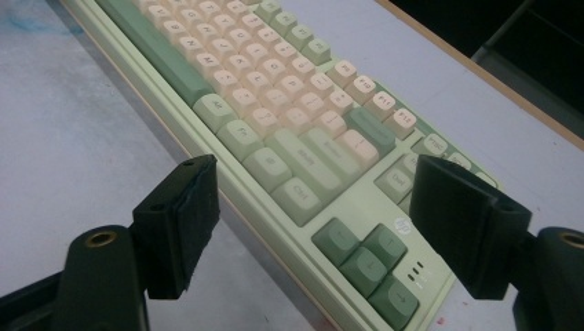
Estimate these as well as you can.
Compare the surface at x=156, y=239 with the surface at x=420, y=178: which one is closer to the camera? The surface at x=156, y=239
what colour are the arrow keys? dark green
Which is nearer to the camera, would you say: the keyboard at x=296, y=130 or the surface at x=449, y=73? The keyboard at x=296, y=130
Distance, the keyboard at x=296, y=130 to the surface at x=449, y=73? ~11.0 in
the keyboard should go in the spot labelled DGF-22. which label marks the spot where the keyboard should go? it should go in the spot labelled DGF-22.
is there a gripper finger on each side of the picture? yes, there's a dark gripper finger on the left and another on the right.
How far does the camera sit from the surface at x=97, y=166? ~6.3 in
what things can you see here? i can see a keyboard on a pale surface and two dark gripper fingers.
